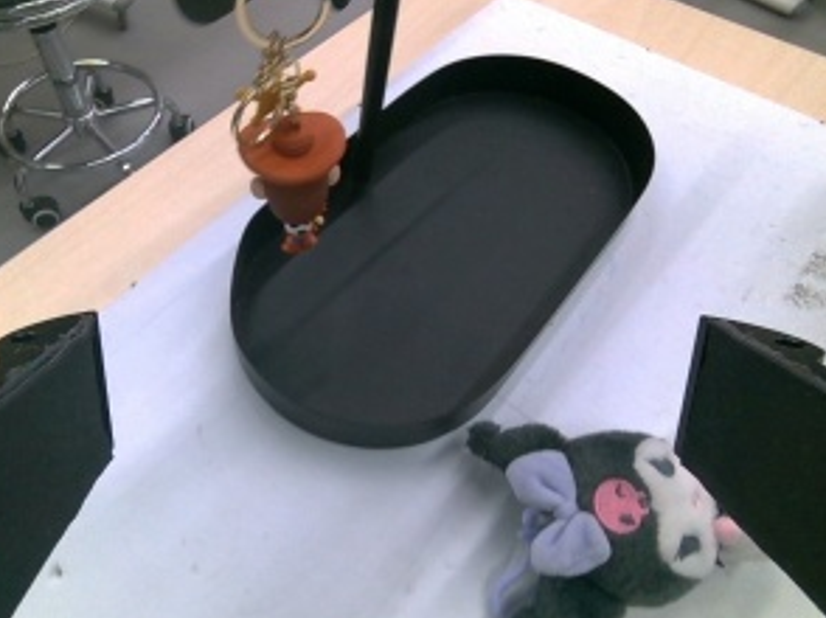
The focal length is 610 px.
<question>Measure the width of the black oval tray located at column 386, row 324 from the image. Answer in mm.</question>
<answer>In reality, the black oval tray located at column 386, row 324 is 144 mm wide.</answer>
